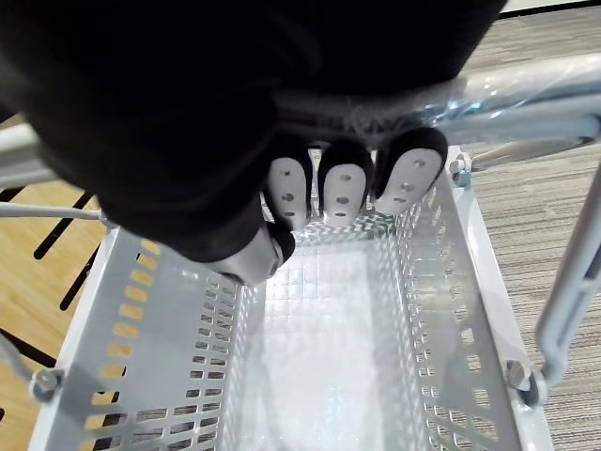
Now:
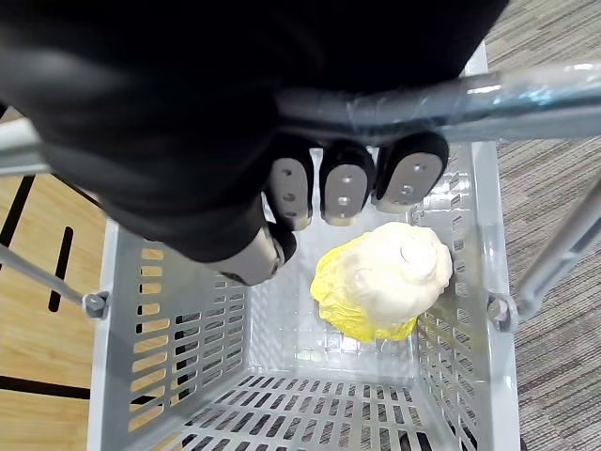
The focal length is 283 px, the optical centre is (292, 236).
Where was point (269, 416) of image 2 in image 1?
out of view
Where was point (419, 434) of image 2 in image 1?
out of view
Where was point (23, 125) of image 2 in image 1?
on the gripper
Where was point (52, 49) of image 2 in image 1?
on the gripper
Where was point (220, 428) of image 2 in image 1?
out of view
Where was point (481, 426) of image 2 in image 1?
out of view
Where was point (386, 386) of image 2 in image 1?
out of view
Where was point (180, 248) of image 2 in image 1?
on the gripper
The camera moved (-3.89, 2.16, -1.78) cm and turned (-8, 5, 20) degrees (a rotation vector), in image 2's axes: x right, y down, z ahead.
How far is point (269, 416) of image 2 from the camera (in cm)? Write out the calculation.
Match in image 1: out of view, so can't triangulate
Estimated depth ≈ 25.7 cm
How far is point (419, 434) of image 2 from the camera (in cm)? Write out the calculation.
Match in image 1: out of view, so can't triangulate
Estimated depth ≈ 22.4 cm
